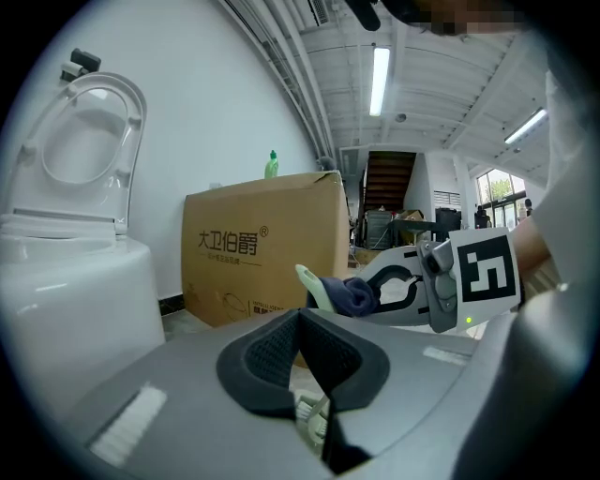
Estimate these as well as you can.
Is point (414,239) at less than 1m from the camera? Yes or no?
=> no
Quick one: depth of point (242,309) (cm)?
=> Point (242,309) has a depth from the camera of 47.5cm.
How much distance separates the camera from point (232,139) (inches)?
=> The camera sees point (232,139) at a depth of 34.7in.
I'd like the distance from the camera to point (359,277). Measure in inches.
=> The camera sees point (359,277) at a depth of 6.9in.
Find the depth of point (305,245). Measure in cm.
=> In camera coordinates, point (305,245) has a depth of 40.2cm.
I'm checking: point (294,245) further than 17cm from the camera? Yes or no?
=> yes
